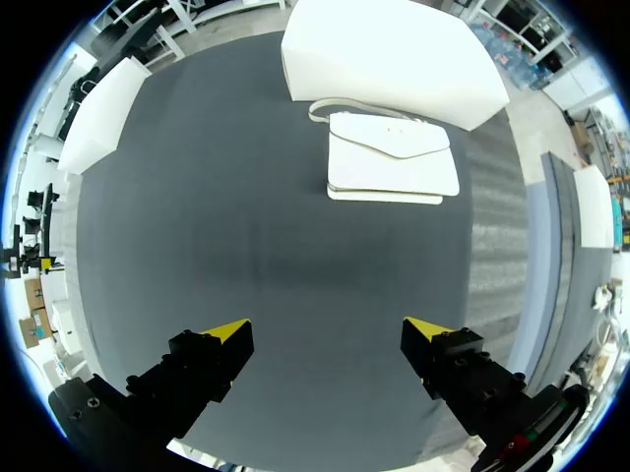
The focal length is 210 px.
1. between the surface at (484, 199) and the bag @ (391, 158) which is further from camera
surface at (484, 199)
2. Is the surface at (362, 88) at a shallower depth than the surface at (444, 123)?
yes
3. Find the depth of the surface at (437, 303). Answer in centimetres.
32.2
4. how far away is the bag @ (391, 158) from the surface at (444, 123)
Answer in centimetres.
20.8
5. Camera distance of the surface at (476, 115) (centimetres)?
27.1
6. So how far is the surface at (476, 115) from the surface at (484, 199) (centimetres)?
17.3
